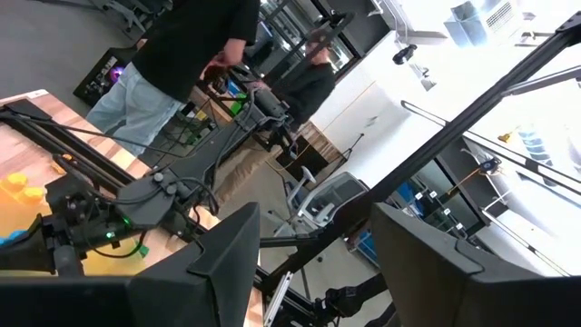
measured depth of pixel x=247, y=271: 8.5 cm
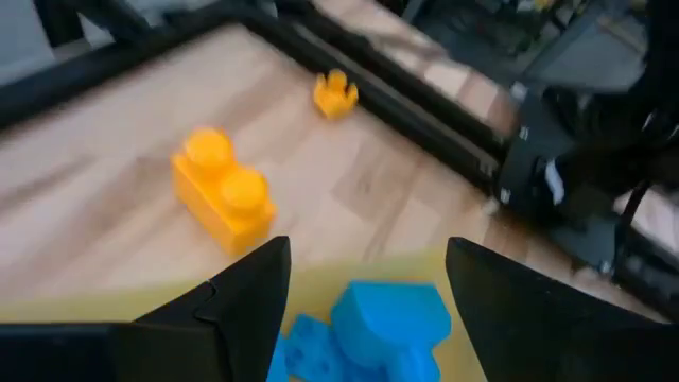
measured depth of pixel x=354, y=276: 20.5 cm
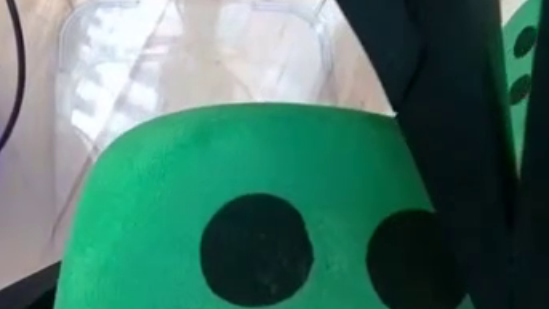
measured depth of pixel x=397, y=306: 7.4 cm
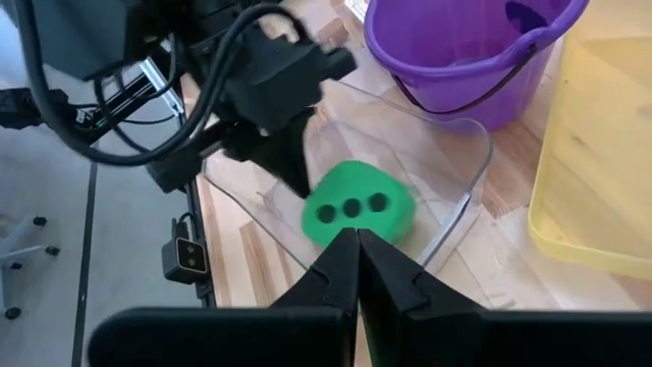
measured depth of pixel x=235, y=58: 21.0 cm
